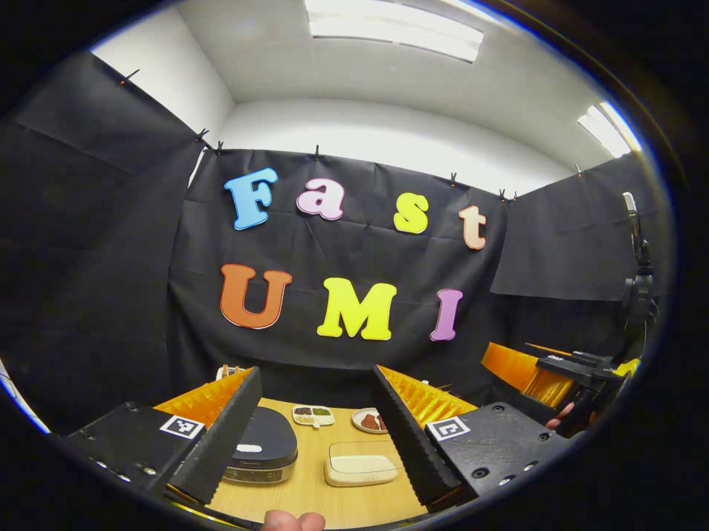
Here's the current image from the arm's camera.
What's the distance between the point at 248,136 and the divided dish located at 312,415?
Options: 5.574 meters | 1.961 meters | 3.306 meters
1.961 meters
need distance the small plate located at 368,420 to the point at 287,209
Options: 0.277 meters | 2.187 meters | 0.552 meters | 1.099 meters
1.099 meters
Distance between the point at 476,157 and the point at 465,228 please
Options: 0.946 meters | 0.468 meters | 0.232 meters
0.946 meters
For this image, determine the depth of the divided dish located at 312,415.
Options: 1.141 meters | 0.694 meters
0.694 meters
